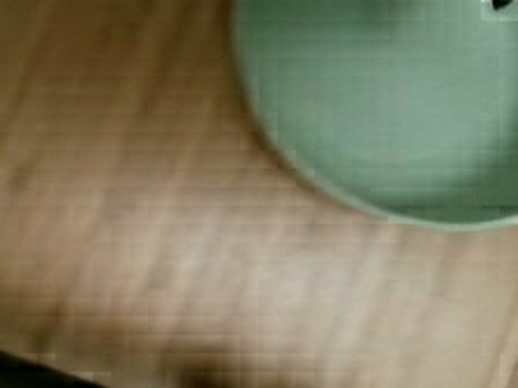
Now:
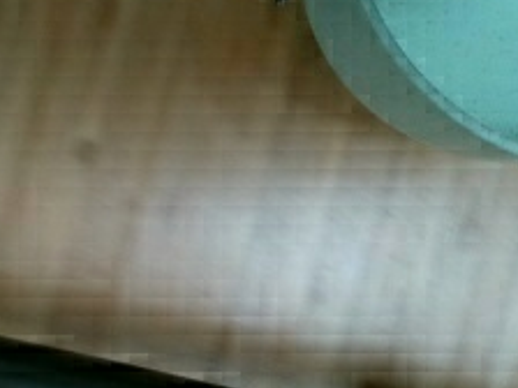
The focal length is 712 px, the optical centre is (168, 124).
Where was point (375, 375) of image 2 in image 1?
[202, 368]
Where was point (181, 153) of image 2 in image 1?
[37, 125]
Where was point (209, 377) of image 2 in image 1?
[35, 354]
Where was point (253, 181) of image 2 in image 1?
[105, 160]
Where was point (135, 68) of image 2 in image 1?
[2, 35]
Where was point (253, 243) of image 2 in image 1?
[97, 223]
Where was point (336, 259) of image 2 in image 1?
[177, 247]
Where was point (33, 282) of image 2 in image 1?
out of view
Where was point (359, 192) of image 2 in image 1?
[208, 183]
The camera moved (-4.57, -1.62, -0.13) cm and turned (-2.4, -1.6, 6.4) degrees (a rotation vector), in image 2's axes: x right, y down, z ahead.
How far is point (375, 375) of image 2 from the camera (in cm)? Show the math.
In image 1: (202, 368)
Lens distortion: small
Without the rotation = (202, 368) rotated by (2.4, 1.6, -6.4) degrees = (246, 329)
Disparity in x = 246 − 375 = -129 px
Pixels from centre = 246 − 168 = 78 px
Depth = (focal length × move right − pixels from centre × move ahead) ÷ disparity = (712 × (-4.57) − 78 × (-0.13)) ÷ (-129) = (-3253.84 − (-10.14)) ÷ (-129) = -3243.7 ÷ (-129) = 25.1 cm
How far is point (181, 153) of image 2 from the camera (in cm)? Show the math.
In image 1: (37, 125)
Lens distortion: small
Without the rotation = (37, 125) rotated by (2.4, 1.6, -6.4) degrees = (57, 109)
Disparity in x = 57 − 181 = -124 px
Pixels from centre = 57 − 168 = -111 px
Depth = (focal length × move right − pixels from centre × move ahead) ÷ disparity = (712 × (-4.57) − (-111) × (-0.13)) ÷ (-124) = (-3253.84 − 14.43) ÷ (-124) = -3268.27 ÷ (-124) = 26.4 cm
